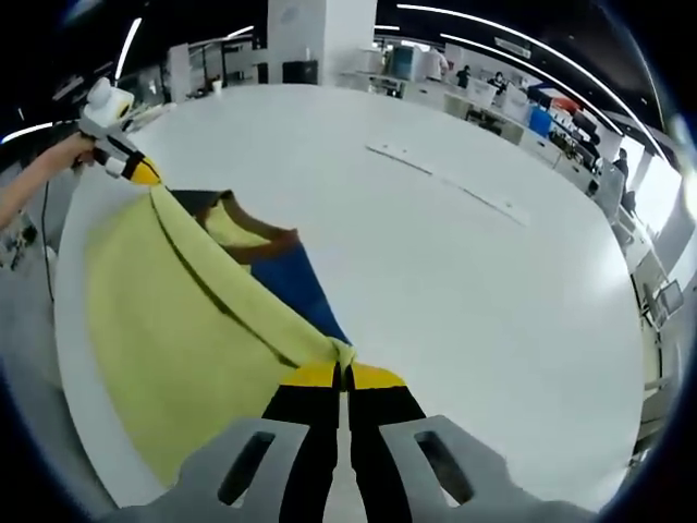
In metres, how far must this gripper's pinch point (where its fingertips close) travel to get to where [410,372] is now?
0.040

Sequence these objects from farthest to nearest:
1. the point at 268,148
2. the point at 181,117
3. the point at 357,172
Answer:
the point at 181,117
the point at 268,148
the point at 357,172

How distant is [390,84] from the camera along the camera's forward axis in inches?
105.26

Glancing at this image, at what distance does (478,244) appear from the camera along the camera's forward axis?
0.739 feet

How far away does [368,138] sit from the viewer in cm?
39.3

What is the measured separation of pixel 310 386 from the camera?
3.27 inches

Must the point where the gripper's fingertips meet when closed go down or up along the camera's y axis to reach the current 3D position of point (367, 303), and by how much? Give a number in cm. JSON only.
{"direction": "up", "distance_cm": 2.4}

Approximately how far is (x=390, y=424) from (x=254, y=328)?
115 mm

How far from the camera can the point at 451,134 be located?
486 millimetres

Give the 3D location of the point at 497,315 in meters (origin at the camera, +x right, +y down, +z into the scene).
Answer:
(0.136, 0.047, 0.169)

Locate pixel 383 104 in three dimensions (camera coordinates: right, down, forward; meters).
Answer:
(0.133, -0.536, 0.639)

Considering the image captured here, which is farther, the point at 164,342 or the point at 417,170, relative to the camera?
the point at 417,170

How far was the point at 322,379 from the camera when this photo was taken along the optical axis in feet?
0.290

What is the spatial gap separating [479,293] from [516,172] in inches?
16.61

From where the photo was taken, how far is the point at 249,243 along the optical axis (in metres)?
0.199

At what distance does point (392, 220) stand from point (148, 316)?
0.847ft

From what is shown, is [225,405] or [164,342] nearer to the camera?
[225,405]

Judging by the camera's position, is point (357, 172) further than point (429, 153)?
No

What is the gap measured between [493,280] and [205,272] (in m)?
0.268

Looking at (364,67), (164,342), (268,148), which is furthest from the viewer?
(364,67)

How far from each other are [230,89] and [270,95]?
700 mm

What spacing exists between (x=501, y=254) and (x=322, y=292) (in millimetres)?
202

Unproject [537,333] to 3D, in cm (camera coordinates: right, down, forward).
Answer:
(18.4, 6.8, 15.4)

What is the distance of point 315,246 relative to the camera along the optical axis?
0.687ft

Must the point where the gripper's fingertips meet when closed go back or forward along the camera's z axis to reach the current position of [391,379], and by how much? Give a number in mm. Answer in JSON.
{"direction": "back", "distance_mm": 40}

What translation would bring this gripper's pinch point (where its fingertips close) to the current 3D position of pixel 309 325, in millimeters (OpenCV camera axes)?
(-33, -16, 12)

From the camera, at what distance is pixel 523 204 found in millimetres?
302
